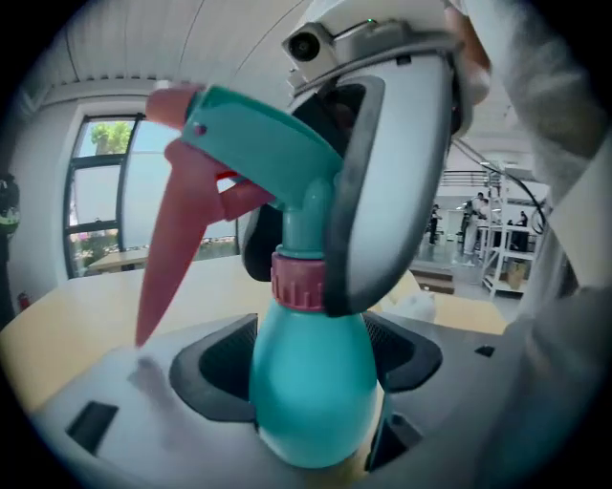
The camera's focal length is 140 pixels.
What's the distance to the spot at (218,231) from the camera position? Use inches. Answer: 82.7 in
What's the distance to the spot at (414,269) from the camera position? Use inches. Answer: 83.6 in
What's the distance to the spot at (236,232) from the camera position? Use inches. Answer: 90.4 in
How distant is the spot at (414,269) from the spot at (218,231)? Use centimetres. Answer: 331.9 cm
